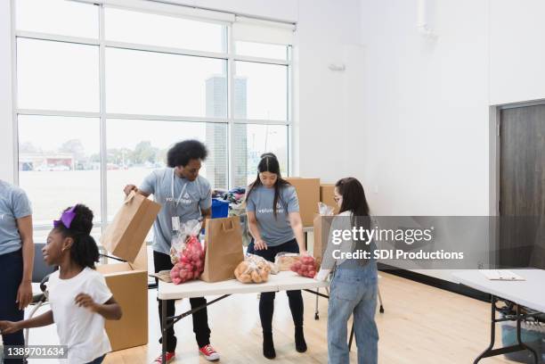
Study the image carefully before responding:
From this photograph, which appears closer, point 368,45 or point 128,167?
point 128,167

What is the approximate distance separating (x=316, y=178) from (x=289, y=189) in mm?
2374

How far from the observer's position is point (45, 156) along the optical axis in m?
4.79

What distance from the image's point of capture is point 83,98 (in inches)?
193

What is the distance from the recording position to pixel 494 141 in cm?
452

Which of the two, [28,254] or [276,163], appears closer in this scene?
[28,254]

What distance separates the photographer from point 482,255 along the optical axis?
15.4 feet

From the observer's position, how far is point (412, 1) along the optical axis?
5395 mm

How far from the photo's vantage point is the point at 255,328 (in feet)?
12.5

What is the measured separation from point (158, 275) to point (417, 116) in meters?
3.96

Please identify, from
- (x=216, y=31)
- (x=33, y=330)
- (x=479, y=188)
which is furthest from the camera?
(x=216, y=31)

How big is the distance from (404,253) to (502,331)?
249cm

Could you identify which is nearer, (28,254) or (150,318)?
(28,254)

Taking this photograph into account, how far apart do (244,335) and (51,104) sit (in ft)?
10.7

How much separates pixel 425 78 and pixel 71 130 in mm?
4187

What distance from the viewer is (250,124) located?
587 cm

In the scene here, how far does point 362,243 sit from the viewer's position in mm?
2416

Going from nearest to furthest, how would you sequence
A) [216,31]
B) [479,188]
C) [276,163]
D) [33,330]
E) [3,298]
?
[3,298]
[276,163]
[33,330]
[479,188]
[216,31]

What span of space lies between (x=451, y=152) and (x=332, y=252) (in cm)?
308

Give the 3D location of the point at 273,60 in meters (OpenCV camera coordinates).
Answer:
(0.02, -1.68, 5.99)

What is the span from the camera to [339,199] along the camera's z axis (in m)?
2.50

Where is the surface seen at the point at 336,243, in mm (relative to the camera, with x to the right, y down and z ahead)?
(360, 345, 2453)

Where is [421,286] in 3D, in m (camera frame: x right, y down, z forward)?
(1.79, 1.26, 5.21)
